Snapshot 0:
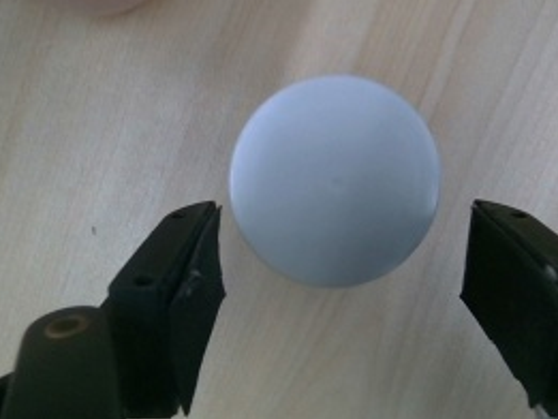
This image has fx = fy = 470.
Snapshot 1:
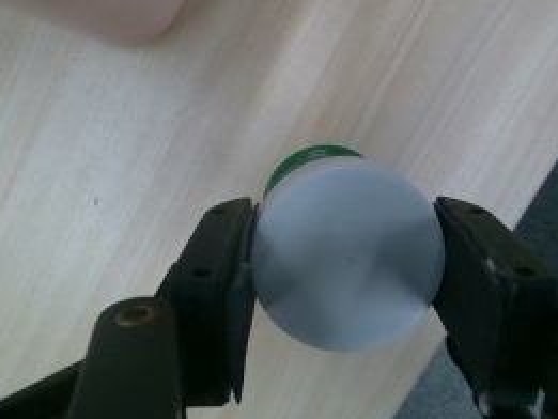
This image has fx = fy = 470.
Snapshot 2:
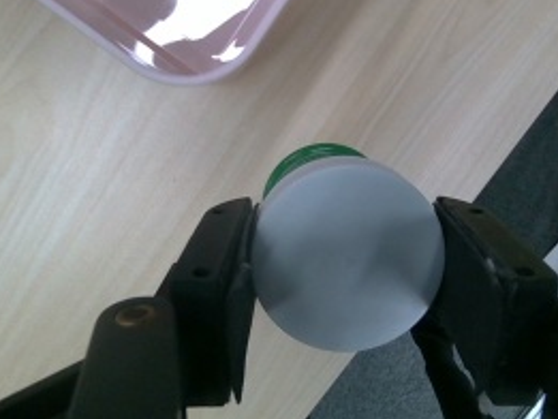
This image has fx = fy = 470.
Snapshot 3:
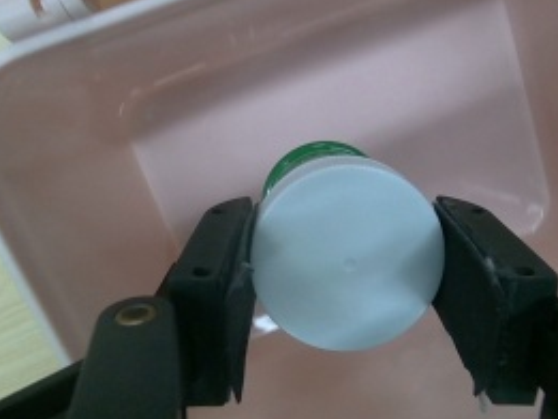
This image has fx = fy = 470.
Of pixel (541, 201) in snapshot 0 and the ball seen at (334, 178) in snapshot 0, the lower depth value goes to the ball seen at (334, 178) in snapshot 0.
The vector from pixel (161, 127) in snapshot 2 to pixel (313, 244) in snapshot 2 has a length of 0.196 m.
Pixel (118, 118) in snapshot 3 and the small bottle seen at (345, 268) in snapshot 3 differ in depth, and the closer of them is the small bottle seen at (345, 268) in snapshot 3.
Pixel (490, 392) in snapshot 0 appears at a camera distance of 0.156 m.
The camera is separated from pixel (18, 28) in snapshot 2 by 0.248 m.
